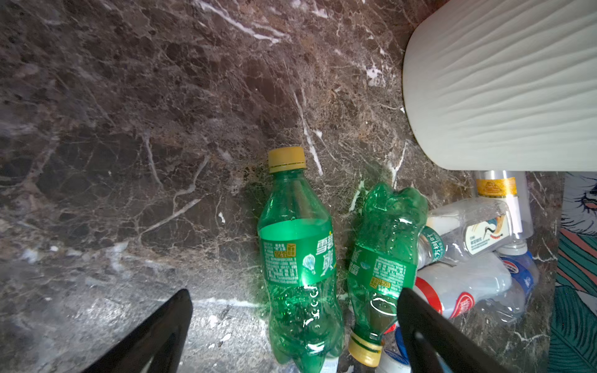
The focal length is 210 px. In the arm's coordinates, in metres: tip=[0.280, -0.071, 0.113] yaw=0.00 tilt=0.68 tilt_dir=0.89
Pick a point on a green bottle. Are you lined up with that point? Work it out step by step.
Green bottle: pixel (297, 255)
Going straight down, the gripper lands at: (237, 247)
Gap right in the picture ≈ 0.028 m
Gap up in the picture ≈ 0.004 m
Picture right, in the arm's axes = (cos(yaw), sin(yaw)) = (cos(0.00), sin(0.00)) = (1.000, 0.000)
Picture up, in the arm's axes = (-sin(yaw), cos(yaw)) = (0.000, 1.000)
Move = gap right · picture right + gap up · picture up = 0.028 · (1.000, 0.000) + 0.004 · (0.000, 1.000) = (0.028, 0.004) m
Goal = tip + move = (0.280, -0.071) + (0.028, 0.004) = (0.308, -0.067) m
Distance to move = √(0.028² + 0.004²) = 0.028 m
Lined up (within 0.02 m)? 0.028 ≥ 0.02, so no
